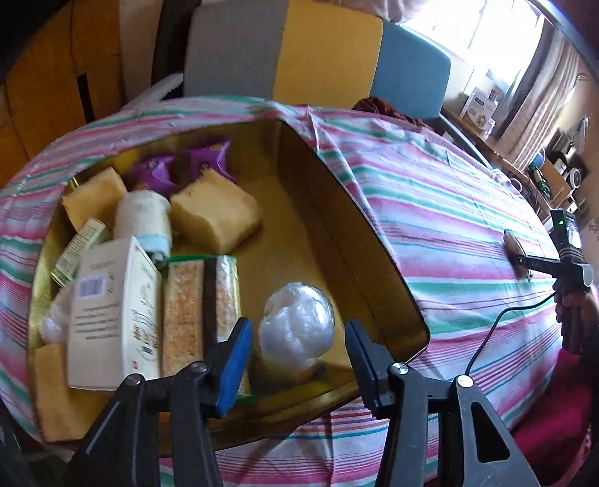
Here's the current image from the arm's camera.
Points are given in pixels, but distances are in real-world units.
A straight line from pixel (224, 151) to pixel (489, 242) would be 416 millimetres long.
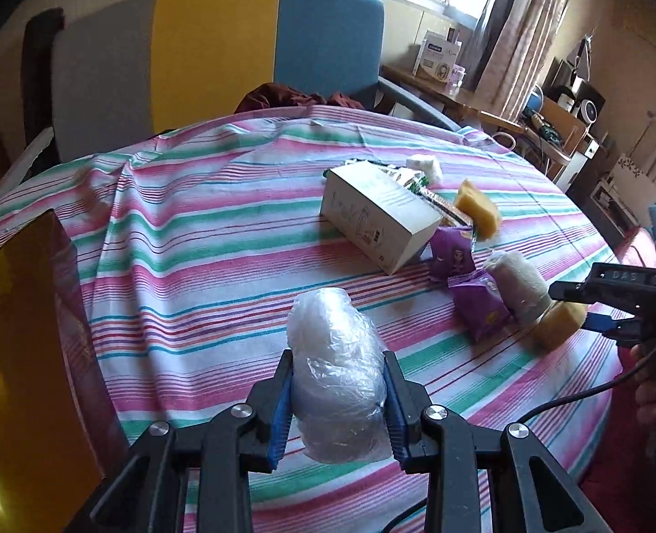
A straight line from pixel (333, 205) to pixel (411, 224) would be 79 millimetres long.
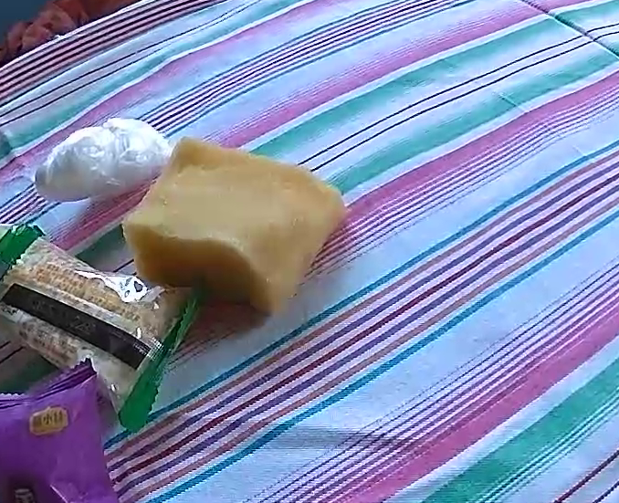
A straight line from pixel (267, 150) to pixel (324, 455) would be 156 millimetres long.
